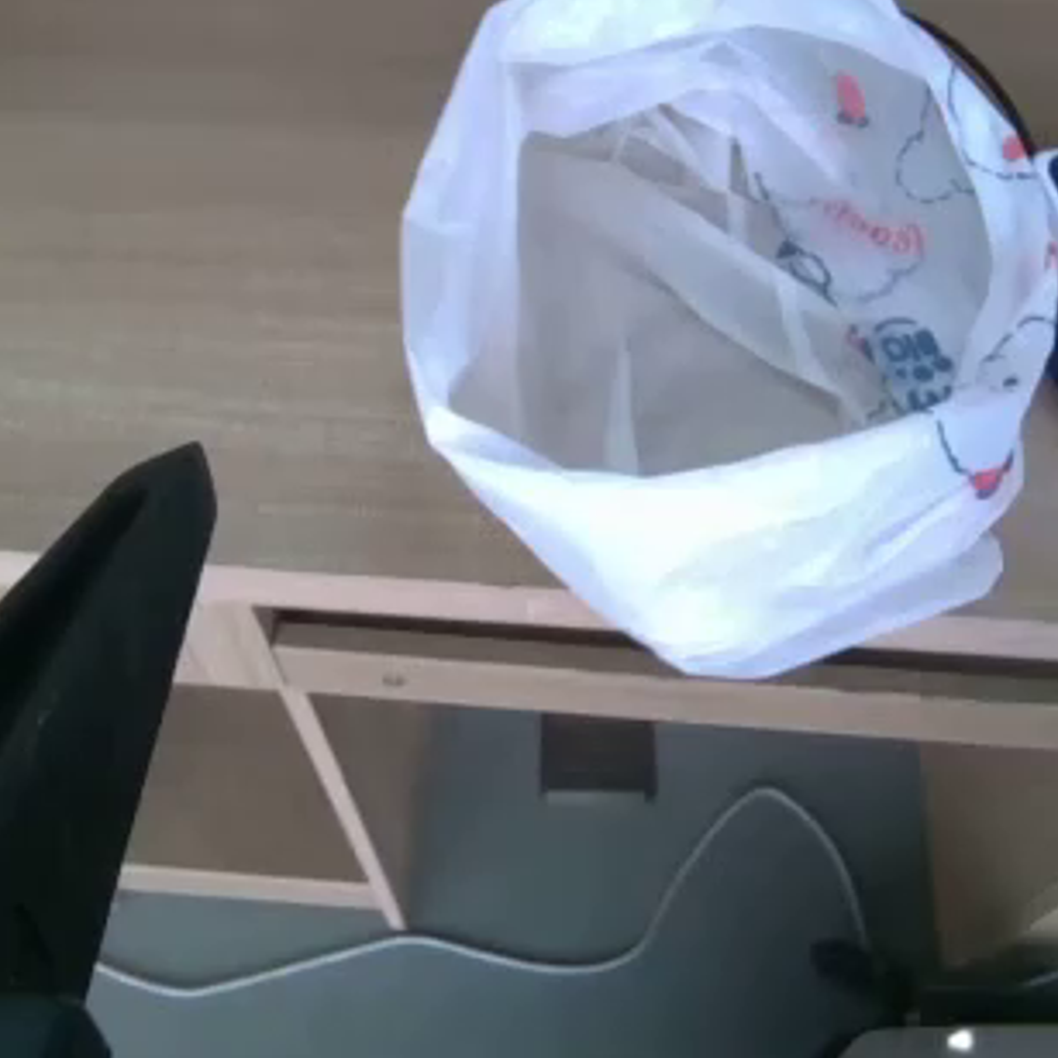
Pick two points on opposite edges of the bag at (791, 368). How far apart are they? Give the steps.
True size ≈ 29.4 cm
Opposite edges: (492, 9), (980, 594)
Apparent size = √((980 - 492)² + (594 - 9)²) = 762 px
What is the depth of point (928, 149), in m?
0.470
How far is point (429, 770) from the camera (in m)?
1.051
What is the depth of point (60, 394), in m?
0.465
